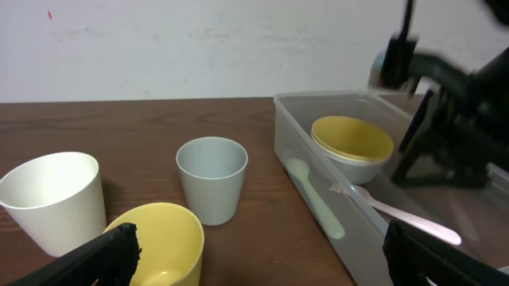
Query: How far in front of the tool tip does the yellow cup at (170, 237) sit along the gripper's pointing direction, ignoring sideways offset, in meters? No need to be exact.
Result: 0.10 m.
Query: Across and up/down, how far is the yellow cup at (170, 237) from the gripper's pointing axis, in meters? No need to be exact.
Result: It's 0.08 m left and 0.11 m down in the gripper's frame.
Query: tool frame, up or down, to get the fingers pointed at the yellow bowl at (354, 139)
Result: Move down.
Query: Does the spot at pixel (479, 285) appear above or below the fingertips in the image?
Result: In the image, the spot at pixel (479, 285) is below the fingertips.
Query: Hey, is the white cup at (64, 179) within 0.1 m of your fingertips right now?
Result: No
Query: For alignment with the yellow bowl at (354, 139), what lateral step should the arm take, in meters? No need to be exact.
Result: My estimate is 0.16 m right.
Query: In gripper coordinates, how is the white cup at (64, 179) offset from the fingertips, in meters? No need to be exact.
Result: The hand-frame displacement from the fingertips to the white cup at (64, 179) is 0.20 m left, 0.08 m down and 0.16 m forward.
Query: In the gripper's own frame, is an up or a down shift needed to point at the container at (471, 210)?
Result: For pointing at the container at (471, 210), the required vertical shift in the gripper frame is down.
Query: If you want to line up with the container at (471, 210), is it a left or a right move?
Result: The container at (471, 210)? right.
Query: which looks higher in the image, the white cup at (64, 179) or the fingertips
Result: In the image, the white cup at (64, 179) appears higher than the fingertips.
